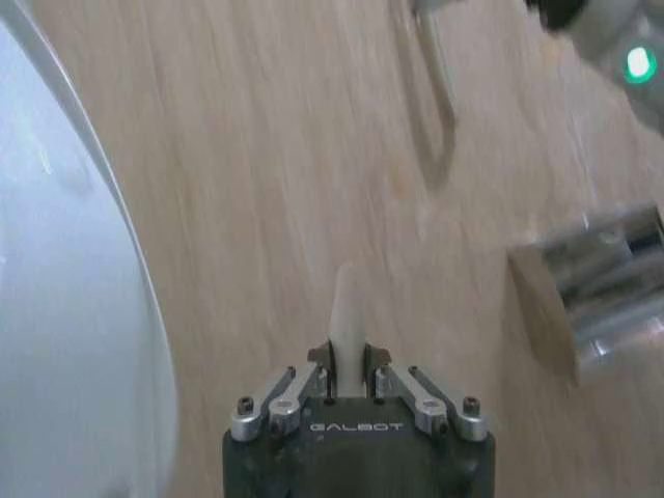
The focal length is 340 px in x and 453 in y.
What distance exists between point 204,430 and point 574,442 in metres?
0.57

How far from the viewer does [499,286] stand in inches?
19.22

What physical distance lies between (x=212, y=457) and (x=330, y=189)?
0.39 m

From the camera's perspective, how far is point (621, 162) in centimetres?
47.1

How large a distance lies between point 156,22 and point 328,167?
35.9cm

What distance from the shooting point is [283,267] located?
54.4 cm

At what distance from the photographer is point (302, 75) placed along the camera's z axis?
1.765 feet

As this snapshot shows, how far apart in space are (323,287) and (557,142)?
37.8cm

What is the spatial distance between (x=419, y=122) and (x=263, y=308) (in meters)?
0.33

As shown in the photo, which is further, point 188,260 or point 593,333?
point 188,260

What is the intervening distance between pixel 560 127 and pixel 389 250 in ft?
0.91

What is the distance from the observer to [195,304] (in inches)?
22.55

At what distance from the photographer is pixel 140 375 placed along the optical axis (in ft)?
0.75

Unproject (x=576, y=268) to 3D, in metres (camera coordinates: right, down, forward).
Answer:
(0.282, 0.012, 0.395)

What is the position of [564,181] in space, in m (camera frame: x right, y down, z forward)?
(0.326, -0.078, 0.479)

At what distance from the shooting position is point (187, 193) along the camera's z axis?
1.861 ft

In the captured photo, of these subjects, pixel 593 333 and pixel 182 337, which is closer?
pixel 593 333

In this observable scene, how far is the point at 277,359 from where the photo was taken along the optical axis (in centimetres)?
54.9

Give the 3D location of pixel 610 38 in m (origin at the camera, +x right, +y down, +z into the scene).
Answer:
(0.196, -0.115, 0.240)

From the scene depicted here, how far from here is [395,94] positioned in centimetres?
51.6

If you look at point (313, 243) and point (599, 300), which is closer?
point (599, 300)
